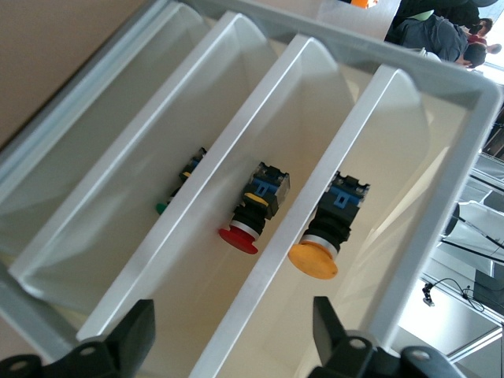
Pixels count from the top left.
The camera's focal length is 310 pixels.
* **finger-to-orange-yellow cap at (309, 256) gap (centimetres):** 7.3
